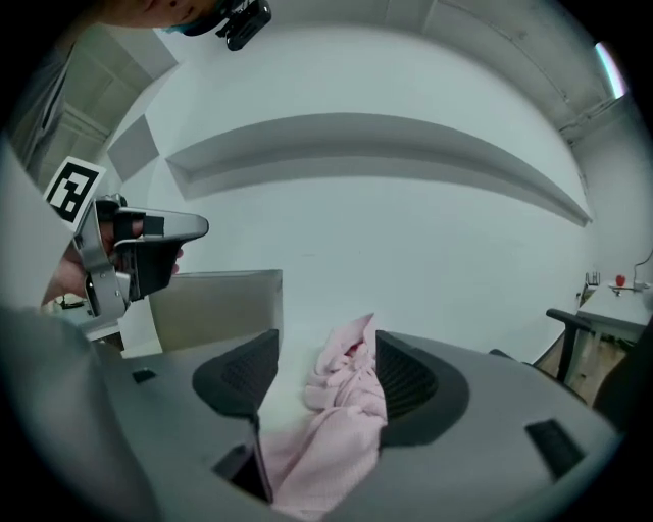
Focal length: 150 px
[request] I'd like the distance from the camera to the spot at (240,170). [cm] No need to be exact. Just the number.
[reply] 53
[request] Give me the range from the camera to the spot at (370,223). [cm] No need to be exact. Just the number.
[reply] 51
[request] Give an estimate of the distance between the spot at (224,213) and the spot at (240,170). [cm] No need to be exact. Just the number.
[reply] 19
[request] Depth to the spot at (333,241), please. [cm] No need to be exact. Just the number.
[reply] 52
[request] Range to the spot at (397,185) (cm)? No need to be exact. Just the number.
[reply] 51
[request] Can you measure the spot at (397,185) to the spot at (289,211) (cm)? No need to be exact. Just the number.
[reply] 41
